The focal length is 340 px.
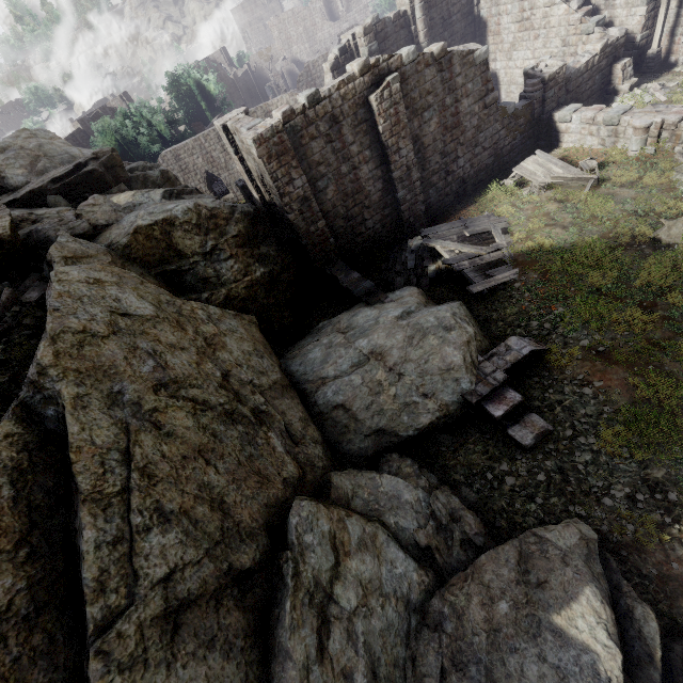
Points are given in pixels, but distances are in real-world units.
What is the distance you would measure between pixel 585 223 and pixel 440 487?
39.3ft

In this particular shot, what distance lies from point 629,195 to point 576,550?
1409cm

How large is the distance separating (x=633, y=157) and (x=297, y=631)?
68.3 feet

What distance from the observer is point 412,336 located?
407 inches

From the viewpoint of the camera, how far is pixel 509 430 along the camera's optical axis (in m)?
8.76

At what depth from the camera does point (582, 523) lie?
636 cm

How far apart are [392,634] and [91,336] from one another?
7.93 m

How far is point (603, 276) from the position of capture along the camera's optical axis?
11.3m

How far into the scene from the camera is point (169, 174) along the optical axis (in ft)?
70.8

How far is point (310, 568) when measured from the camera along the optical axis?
582 centimetres

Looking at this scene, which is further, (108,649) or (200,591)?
(200,591)

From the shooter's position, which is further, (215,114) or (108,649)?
(215,114)

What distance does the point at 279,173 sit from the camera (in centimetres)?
1306

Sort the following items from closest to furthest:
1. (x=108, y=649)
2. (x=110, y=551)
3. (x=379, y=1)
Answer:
(x=108, y=649) → (x=110, y=551) → (x=379, y=1)

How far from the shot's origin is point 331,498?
25.4 ft

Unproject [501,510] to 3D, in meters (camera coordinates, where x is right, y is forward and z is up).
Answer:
(3.68, 7.89, -3.91)

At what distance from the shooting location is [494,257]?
13.6 metres

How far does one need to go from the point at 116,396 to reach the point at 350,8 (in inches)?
4021

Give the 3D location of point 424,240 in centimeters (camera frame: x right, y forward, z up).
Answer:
(338, 1395, 412)

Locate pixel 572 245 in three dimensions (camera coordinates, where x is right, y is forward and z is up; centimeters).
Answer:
(866, 1280, 358)

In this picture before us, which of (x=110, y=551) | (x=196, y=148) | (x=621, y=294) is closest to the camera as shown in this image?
(x=110, y=551)

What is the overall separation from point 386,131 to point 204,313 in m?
10.6

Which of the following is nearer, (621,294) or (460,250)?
(621,294)
